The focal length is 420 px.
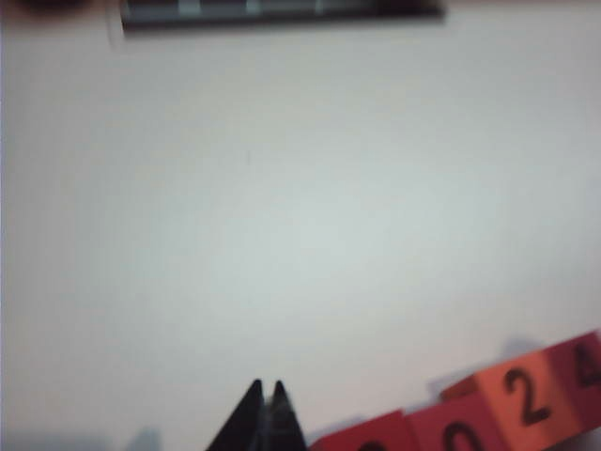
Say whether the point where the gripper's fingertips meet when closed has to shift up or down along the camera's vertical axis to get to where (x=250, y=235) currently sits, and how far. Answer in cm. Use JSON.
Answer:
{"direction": "up", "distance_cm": 3.1}

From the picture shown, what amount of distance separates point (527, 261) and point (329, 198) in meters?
0.17

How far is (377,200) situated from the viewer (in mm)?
355

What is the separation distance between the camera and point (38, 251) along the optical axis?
0.962 ft

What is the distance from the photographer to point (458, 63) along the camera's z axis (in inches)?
17.76

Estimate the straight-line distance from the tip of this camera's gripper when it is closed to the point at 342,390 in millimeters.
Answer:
201

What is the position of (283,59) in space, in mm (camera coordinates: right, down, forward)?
(-25, -161, 412)

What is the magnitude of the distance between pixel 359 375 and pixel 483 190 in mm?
200

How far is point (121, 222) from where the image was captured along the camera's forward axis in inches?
12.28

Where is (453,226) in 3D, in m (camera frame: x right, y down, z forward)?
(0.120, 0.000, 0.354)

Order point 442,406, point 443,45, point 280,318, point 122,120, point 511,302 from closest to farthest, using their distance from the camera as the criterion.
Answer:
point 442,406 → point 280,318 → point 511,302 → point 122,120 → point 443,45

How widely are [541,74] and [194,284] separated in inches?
16.65

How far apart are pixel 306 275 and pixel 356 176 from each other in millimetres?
102

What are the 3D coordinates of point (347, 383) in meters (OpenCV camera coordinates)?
(0.026, 0.104, 0.283)

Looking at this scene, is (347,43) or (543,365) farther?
(347,43)

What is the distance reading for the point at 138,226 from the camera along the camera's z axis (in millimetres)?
312

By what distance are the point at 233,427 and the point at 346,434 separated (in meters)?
0.16

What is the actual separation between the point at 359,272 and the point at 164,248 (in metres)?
0.14

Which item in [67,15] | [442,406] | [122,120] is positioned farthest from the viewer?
[67,15]

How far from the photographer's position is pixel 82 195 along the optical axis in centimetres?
31.6

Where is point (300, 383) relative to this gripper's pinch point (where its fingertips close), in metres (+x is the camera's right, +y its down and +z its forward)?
(0.004, 0.065, 0.184)

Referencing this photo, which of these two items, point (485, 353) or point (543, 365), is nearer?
point (543, 365)

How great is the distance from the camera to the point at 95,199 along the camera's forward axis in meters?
0.32

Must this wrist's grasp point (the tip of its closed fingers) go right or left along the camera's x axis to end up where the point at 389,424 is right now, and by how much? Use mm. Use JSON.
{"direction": "right", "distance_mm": 52}

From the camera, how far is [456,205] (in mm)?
365

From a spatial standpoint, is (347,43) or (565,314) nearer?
(565,314)

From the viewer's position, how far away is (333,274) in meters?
0.32
